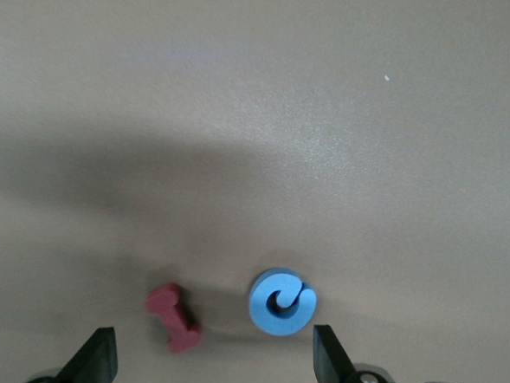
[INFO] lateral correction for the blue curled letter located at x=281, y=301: right
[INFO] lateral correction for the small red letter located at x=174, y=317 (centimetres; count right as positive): -2
